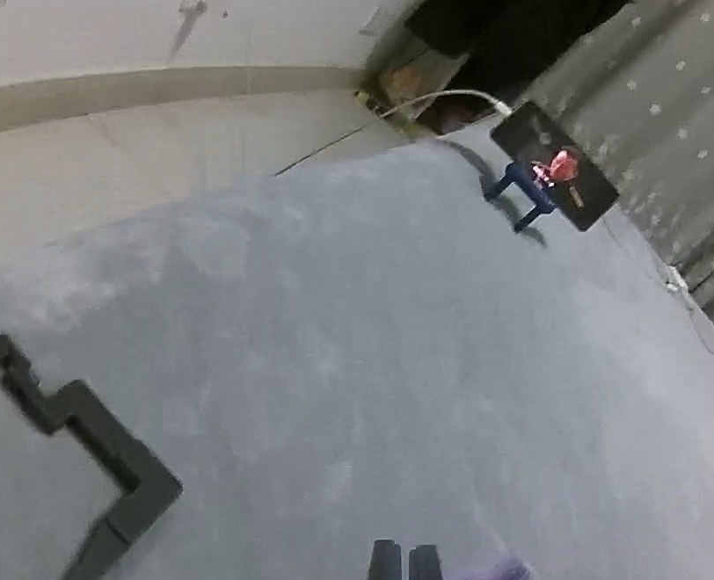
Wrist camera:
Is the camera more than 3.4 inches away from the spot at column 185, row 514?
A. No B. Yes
B. Yes
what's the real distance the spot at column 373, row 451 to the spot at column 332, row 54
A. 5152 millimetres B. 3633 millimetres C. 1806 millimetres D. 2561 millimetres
C. 1806 millimetres
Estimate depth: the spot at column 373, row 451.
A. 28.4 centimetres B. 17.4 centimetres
A. 28.4 centimetres
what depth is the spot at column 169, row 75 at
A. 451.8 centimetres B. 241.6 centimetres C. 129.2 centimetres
C. 129.2 centimetres
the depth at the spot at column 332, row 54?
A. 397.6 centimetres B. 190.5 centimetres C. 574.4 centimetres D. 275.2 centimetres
B. 190.5 centimetres
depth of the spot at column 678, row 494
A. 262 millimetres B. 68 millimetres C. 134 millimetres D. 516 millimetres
D. 516 millimetres
